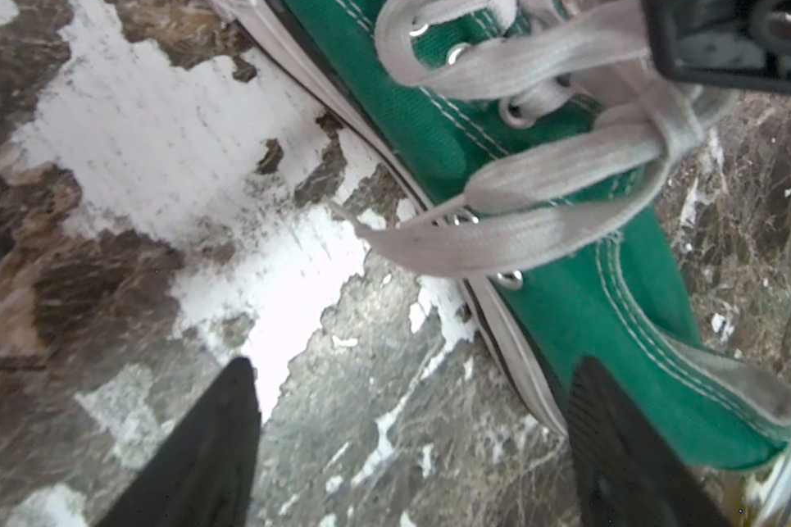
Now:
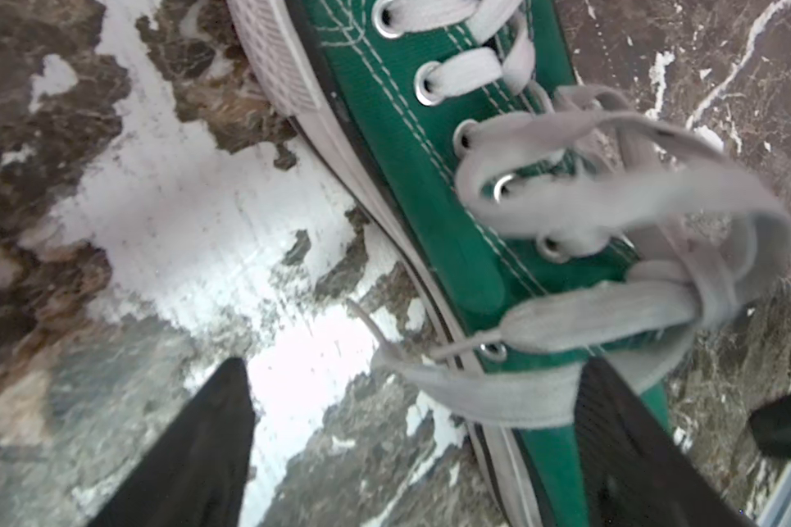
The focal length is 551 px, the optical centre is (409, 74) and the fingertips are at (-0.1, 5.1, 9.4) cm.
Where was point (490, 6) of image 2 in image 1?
out of view
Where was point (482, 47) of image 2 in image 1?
out of view
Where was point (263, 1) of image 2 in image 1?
out of view
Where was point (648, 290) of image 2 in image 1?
[610, 135]
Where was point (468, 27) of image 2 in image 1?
out of view
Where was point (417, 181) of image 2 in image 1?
[361, 61]
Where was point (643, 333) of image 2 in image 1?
[608, 178]
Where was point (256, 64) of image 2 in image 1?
out of view
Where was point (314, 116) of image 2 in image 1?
[252, 14]
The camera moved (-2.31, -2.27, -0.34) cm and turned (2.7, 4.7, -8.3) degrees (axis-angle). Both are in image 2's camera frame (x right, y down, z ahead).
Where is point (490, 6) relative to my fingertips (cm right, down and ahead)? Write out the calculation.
Same point in image 1: out of view, so can't triangulate
Estimated depth ≈ 13.4 cm
Right of the camera ≈ 2.0 cm
Down from the camera ≈ -1.5 cm
From the fingertips = (right, down, depth) − fingertips = (2.0, -1.5, 13.4) − (-0.1, 5.1, 9.4) = (2.1, -6.6, 4.0) cm
Is that point where the fingertips would close? no
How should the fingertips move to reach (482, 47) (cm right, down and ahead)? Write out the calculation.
Same point in image 1: out of view, so can't triangulate
Estimated depth ≈ 13.4 cm
Right of the camera = (x − centre x) × depth ÷ focal length = (482 − 409) × 13.4 ÷ 551 = 1.8 cm
Down from the camera = (y − centre y) × depth ÷ focal length = (47 − 74) × 13.4 ÷ 551 = -0.7 cm
From the fingertips = (right, down, depth) − fingertips = (1.8, -0.7, 13.4) − (-0.1, 5.1, 9.4) = (1.9, -5.8, 4.0) cm
Is that point where the fingertips would close? no
